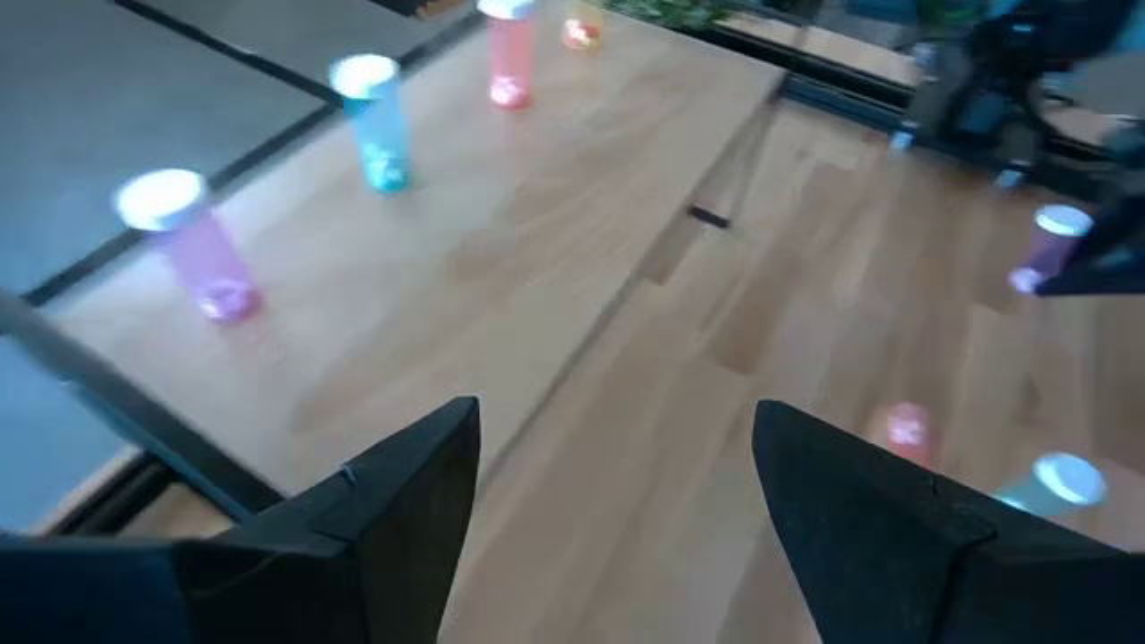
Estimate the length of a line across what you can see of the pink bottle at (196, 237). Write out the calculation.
True span ≈ 6.6 cm
Edge pixels: (143, 175), (256, 306)
Span in the image = √((256 − 143)² + (306 − 175)²) = 173 px
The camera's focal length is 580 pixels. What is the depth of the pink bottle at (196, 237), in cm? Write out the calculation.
Depth = focal length × true span ÷ span in the image = 580 × 6.6 ÷ 173 = 22.1 cm
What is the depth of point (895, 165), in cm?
58.0
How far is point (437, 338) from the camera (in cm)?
24.5
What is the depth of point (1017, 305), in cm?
47.4
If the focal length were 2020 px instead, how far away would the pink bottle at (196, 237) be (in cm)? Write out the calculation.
Depth = focal length × true span ÷ span in the image = 2020 × 6.6 ÷ 173 = 77.1 cm
